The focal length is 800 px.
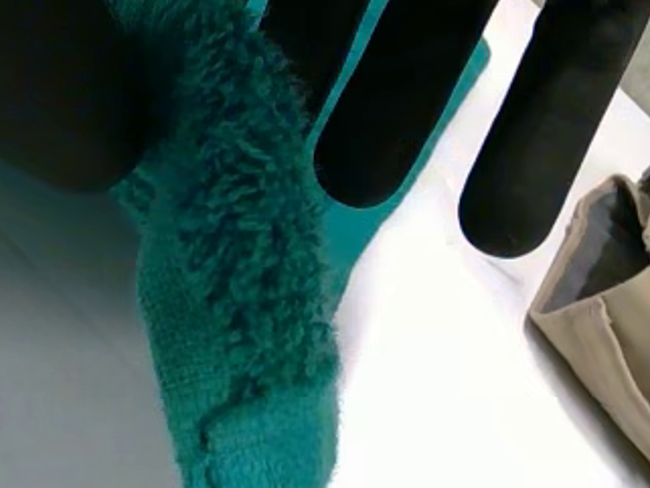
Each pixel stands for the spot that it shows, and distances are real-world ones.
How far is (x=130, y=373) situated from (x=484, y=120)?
26.7cm

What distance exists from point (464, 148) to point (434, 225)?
2.90 inches

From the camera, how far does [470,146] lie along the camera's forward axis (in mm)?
351

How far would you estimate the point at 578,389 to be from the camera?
0.885ft

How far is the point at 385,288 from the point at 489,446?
0.052 m

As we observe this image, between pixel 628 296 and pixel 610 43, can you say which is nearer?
pixel 610 43

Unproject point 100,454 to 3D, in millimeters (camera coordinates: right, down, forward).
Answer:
(-41, 38, 143)

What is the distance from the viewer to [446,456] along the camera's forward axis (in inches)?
8.17

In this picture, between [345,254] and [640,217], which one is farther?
[640,217]

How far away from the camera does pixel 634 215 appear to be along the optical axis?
14.70 inches

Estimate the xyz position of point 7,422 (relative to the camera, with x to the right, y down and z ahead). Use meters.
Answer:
(-0.055, 0.031, 0.135)

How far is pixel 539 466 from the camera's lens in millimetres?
230

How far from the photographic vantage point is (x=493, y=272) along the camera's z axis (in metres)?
0.287

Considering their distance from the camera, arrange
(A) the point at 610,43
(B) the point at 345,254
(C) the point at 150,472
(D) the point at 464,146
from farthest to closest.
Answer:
1. (D) the point at 464,146
2. (B) the point at 345,254
3. (C) the point at 150,472
4. (A) the point at 610,43

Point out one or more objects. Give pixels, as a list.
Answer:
- towel [244,359]

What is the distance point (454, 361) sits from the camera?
0.778 ft

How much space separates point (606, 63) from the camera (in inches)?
4.82

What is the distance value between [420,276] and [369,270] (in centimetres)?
2.3
